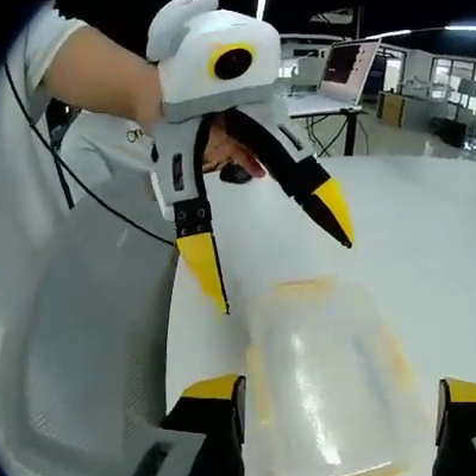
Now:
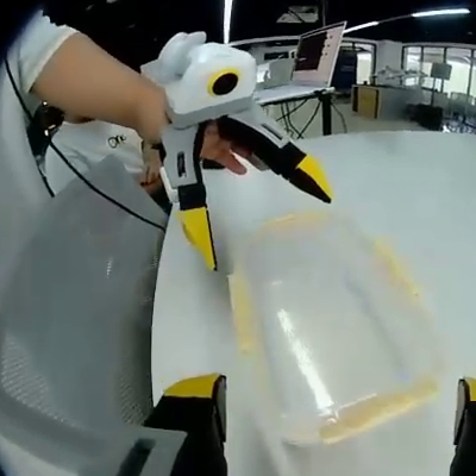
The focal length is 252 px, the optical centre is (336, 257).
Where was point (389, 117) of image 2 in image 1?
[413, 128]
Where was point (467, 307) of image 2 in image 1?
[459, 374]
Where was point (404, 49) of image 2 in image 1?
[433, 60]
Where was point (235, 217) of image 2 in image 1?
[249, 248]
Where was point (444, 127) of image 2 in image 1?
[466, 144]
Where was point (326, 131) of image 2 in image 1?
[348, 151]
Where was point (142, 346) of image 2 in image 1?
[155, 374]
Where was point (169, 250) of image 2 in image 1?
[183, 276]
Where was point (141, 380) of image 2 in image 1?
[154, 406]
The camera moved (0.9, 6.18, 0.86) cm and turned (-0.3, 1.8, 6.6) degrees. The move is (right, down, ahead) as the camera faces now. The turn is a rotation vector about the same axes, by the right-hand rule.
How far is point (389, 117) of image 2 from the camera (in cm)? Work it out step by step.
In image 1: (413, 128)
Lens distortion: too large to triangulate
Estimated depth: about 440.4 cm
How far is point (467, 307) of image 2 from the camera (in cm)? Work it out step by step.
In image 1: (459, 374)
Lens distortion: too large to triangulate
Estimated depth: about 23.4 cm
